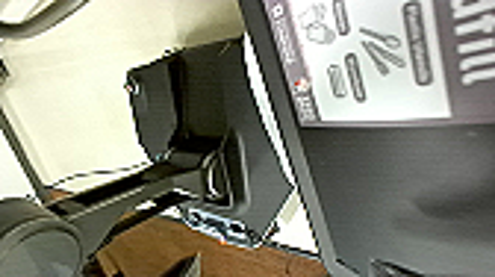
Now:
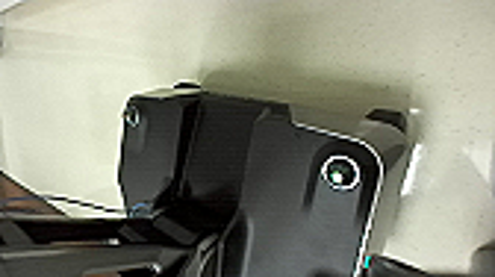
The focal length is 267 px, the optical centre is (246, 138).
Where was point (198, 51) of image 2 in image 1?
[173, 21]
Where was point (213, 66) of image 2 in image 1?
[188, 30]
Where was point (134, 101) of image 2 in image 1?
[131, 74]
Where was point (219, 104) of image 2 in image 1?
[194, 54]
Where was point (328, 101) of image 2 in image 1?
hidden
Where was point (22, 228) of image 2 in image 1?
moved
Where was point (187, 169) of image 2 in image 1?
[185, 115]
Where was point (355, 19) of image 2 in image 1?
out of view
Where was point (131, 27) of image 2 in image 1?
[112, 20]
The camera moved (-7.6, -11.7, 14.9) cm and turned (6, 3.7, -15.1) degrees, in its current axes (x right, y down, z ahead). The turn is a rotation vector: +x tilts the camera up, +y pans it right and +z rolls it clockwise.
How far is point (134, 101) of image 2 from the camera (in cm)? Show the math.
Match in image 1: (131, 74)
Lens distortion: small
With the camera's turn undone = (131, 74) rotated by (-6, -3.7, 15.1) degrees = (131, 71)
Shift in y = 71 - 101 = -30 px
Pixels from centre = 71 - 138 = -67 px
Depth = (focal length × move down - pixels from centre × move ahead) / shift = (267 × (-11.7) - (-67) × 14.9) / (-30) = (-3123.9 - (-998.3)) / (-30) = -2125.6 / (-30) = 70.9 cm
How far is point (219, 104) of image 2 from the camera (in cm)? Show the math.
Match in image 1: (194, 54)
Lens distortion: small
With the camera's turn undone = (194, 54) rotated by (-6, -3.7, 15.1) degrees = (198, 70)
Shift in y = 70 - 104 = -34 px
Pixels from centre = 70 - 138 = -68 px
Depth = (focal length × move down - pixels from centre × move ahead) / shift = (267 × (-11.7) - (-68) × 14.9) / (-34) = (-3123.9 - (-1013.2)) / (-34) = -2110.7 / (-34) = 62.1 cm
